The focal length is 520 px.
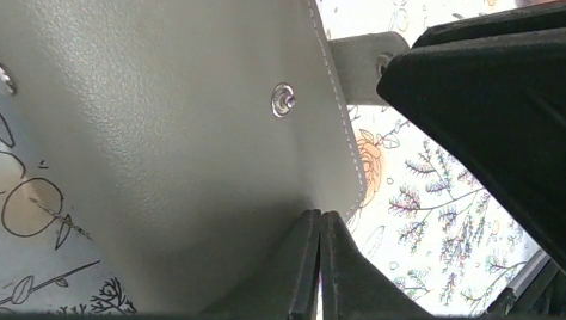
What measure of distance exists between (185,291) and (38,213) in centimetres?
3.5

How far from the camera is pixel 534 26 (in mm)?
117

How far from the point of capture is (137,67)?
10.2cm

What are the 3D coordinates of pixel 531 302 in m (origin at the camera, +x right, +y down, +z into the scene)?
(0.162, 0.093, 0.320)

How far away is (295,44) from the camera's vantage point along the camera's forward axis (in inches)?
5.12

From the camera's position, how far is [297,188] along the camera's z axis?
0.139m

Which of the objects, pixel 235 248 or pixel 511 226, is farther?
pixel 511 226

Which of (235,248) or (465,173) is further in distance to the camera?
(465,173)

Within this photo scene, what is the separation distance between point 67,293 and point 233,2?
7.4cm

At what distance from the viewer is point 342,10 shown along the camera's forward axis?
6.93 inches

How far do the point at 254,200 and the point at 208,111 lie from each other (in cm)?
2.6

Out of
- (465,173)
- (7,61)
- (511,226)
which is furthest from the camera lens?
(511,226)

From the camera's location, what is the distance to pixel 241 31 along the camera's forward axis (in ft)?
0.386

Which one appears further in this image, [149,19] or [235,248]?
[235,248]

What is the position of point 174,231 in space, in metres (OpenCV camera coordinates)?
(-0.023, 0.015, 0.114)

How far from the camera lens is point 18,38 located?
0.290 feet

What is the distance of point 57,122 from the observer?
9.6 cm

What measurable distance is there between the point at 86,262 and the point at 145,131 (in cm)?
3.7

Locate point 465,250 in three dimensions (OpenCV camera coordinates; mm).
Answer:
(95, 47, 261)

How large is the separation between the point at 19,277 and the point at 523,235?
29.9 centimetres

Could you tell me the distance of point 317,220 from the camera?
0.443 feet

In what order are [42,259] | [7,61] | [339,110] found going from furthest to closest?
[339,110] → [42,259] → [7,61]
